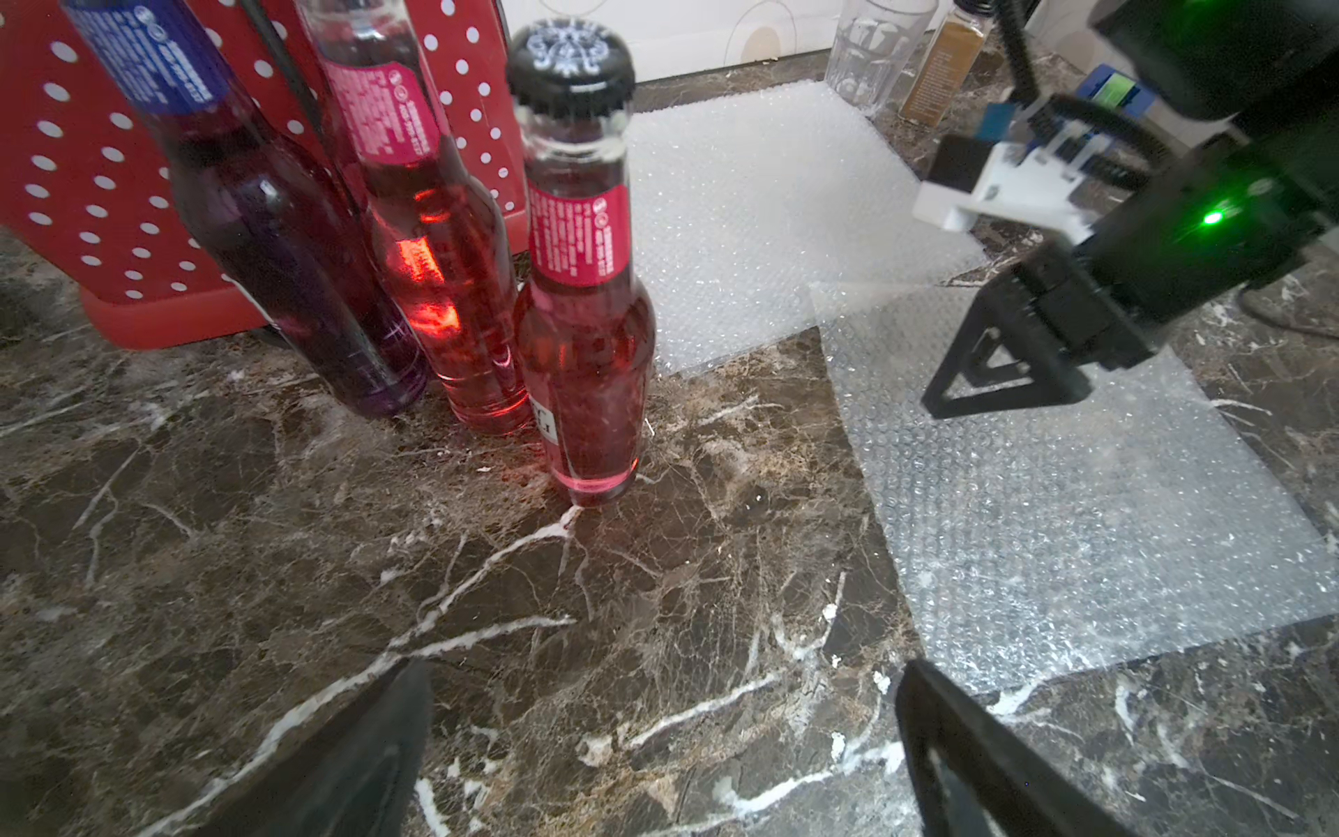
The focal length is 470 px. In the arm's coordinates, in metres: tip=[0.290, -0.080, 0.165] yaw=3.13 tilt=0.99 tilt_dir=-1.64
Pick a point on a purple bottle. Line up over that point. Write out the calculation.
Purple bottle: at (289, 239)
Where the gripper would land: (636, 697)
Offset right in the image ≈ -0.146 m
Offset up in the image ≈ 0.145 m
Image right, in the arm's axes = (cos(yaw), sin(yaw)) = (cos(3.13), sin(3.13)) = (-1.000, 0.012)
Image up, in the arm's axes = (-sin(yaw), cos(yaw)) = (-0.012, -1.000)
Move = offset right × image right + offset up × image up = -0.146 × (-1.000, 0.012) + 0.145 × (-0.012, -1.000) = (0.144, -0.147) m
New position = tip + move = (0.290, -0.080) + (0.144, -0.147) = (0.434, -0.227) m
Length of the move = √(0.144² + (-0.147)²) = 0.206 m
Lined up already (within 0.02 m)? 0.206 ≥ 0.02, so no
